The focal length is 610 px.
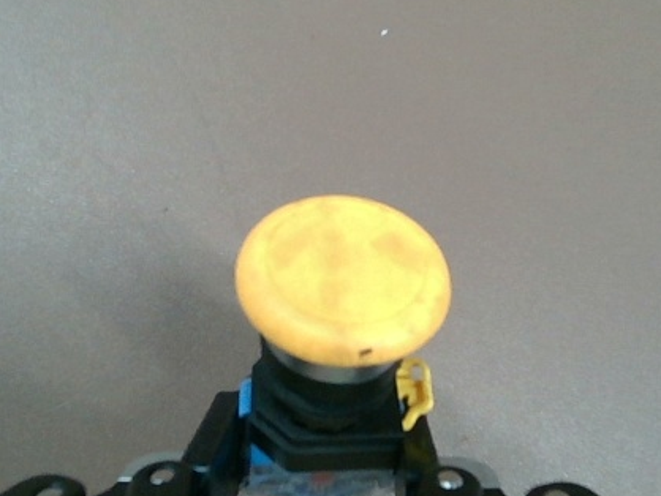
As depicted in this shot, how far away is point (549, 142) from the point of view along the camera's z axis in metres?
0.23

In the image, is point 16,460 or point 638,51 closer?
point 16,460

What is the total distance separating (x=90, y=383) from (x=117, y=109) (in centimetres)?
9.4

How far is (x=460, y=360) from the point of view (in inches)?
8.18

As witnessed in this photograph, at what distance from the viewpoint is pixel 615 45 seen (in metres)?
0.24

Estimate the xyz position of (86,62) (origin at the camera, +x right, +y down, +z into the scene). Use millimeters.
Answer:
(-88, -67, 222)

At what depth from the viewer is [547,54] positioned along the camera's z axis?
0.789 feet

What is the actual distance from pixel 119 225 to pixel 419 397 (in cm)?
12.3

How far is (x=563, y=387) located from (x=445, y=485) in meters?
0.11

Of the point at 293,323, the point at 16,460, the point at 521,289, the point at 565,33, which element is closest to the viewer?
the point at 293,323

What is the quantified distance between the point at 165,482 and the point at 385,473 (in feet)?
0.15

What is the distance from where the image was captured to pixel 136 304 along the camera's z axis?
0.20m

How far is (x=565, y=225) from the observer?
223 millimetres

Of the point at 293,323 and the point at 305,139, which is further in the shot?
the point at 305,139

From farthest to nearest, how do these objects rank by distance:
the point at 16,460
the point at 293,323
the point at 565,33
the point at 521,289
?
the point at 565,33, the point at 521,289, the point at 16,460, the point at 293,323

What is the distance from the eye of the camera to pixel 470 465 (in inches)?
5.34

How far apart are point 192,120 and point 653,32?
7.61 inches

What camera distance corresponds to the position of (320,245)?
0.11 metres

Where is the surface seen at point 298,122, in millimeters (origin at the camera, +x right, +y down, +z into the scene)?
(-12, -46, 223)

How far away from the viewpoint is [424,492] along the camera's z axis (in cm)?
11.6

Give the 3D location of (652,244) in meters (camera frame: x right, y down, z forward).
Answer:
(0.121, -0.001, 0.224)

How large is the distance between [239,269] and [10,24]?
17.5 centimetres
